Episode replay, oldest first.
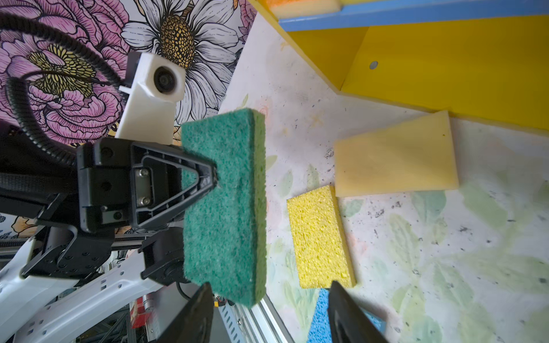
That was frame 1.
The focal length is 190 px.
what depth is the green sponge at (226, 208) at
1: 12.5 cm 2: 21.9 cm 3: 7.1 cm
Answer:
1
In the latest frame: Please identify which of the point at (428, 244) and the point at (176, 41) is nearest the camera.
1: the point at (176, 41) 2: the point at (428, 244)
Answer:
2
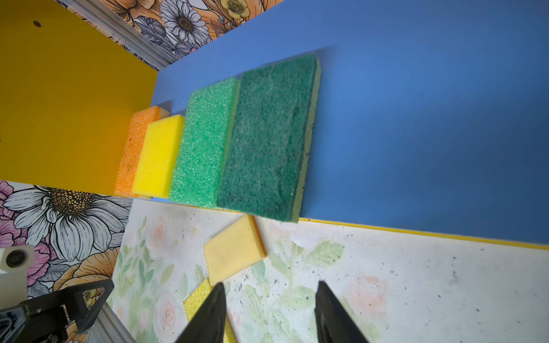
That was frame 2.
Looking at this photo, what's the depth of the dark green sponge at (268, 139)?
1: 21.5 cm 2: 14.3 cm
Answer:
2
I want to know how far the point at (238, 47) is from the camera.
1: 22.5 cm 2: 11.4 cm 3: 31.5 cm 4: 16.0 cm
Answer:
1
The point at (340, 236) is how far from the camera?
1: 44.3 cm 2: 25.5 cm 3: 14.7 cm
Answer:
2
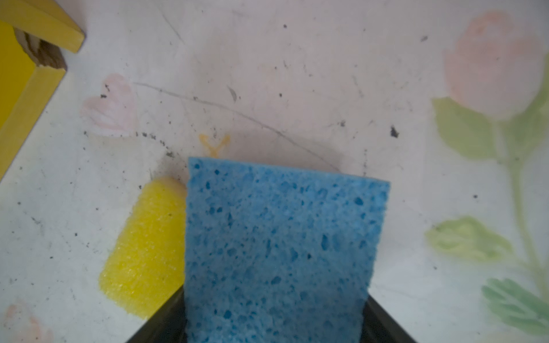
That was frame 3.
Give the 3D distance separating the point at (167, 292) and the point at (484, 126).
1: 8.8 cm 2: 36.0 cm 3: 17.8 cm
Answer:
3
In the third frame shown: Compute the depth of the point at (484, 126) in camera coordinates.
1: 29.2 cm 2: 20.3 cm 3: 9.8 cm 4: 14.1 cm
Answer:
3
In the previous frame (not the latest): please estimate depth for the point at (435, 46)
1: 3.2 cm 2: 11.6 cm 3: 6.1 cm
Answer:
2
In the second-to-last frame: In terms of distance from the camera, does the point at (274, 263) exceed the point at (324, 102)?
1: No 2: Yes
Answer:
2
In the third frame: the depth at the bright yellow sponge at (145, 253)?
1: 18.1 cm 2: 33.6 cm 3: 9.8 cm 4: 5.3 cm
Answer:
3
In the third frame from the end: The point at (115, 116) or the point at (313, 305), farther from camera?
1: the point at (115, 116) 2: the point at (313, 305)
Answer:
1
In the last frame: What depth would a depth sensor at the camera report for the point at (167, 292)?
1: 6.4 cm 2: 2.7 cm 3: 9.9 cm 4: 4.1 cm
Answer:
3
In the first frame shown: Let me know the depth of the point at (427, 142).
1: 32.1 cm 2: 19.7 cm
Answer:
2
